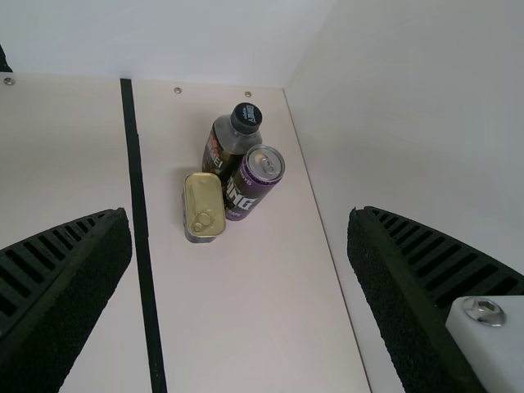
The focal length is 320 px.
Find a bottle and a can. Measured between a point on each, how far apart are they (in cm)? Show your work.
Bottle: at (235, 134), depth ≈ 43.2 cm
Can: at (259, 172), depth ≈ 40.8 cm
Difference in the image plane ≈ 6.1 cm
Depth difference = 43.2 − 40.8 = 2.4 cm
Straight-line distance = √(difference in the image plane² + depth difference²) = √(6.1² + 2.4²) = 6.6 cm
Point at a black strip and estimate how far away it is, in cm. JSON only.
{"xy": [157, 372], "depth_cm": 41.0}
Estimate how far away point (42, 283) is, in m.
0.069
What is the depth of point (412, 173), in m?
0.413
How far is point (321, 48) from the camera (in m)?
0.561
